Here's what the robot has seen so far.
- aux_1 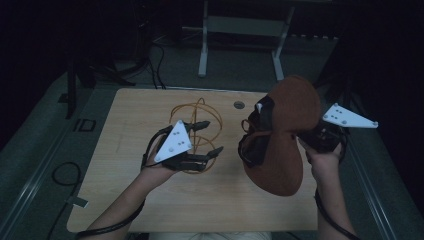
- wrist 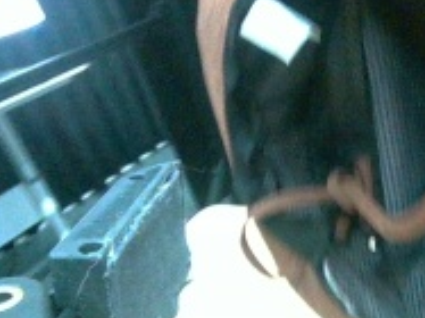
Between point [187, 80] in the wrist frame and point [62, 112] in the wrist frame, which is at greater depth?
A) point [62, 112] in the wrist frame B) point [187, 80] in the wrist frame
A) point [62, 112] in the wrist frame

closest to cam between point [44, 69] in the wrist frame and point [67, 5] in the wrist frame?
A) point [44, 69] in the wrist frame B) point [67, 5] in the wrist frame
A) point [44, 69] in the wrist frame

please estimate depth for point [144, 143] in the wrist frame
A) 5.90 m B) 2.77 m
B) 2.77 m

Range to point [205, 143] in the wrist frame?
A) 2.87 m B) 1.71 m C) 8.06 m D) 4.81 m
B) 1.71 m

